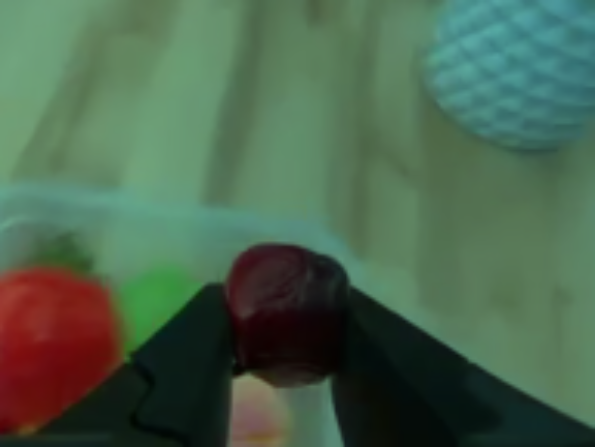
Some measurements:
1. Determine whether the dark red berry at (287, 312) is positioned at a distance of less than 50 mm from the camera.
no
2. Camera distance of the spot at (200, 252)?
around 333 mm
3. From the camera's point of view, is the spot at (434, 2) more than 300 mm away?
yes
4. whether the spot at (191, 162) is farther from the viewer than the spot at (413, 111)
no
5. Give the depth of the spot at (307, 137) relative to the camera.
around 393 mm
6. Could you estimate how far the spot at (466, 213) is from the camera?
around 399 mm
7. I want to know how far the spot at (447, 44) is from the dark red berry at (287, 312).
around 363 mm
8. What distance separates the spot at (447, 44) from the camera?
around 419 mm
